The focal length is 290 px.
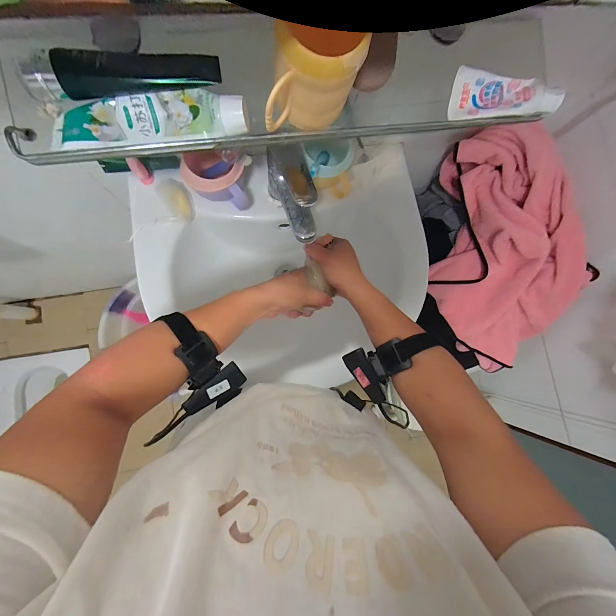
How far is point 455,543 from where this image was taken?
7.16 inches

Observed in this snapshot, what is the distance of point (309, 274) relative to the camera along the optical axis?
15.30 inches

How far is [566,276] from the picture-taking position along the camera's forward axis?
530 millimetres

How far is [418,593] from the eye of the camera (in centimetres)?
15.4

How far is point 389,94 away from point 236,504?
1.838 ft

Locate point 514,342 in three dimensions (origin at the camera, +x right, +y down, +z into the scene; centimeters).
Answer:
(46.4, 7.8, 64.3)

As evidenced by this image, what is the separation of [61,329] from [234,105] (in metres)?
1.314

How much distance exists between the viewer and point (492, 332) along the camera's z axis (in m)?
0.621

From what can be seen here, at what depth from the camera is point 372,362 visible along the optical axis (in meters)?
0.353

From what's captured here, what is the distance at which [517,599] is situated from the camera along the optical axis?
155 mm

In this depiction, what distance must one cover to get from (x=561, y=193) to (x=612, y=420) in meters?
0.462

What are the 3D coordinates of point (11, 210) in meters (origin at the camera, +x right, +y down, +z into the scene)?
(-1.058, -0.348, 1.021)

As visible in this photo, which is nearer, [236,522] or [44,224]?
[236,522]

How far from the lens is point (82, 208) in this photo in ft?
3.858

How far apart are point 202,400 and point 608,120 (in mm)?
754

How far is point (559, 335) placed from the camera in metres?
0.702

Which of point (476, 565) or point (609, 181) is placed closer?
point (476, 565)

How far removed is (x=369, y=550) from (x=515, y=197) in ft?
1.977

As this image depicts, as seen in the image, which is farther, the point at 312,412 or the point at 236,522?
the point at 312,412

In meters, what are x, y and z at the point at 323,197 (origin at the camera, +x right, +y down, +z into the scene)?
(0.027, -0.200, 0.520)

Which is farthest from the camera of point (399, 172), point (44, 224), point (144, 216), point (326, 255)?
point (44, 224)

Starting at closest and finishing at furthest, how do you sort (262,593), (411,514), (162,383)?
(262,593) → (411,514) → (162,383)

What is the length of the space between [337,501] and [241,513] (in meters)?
0.066
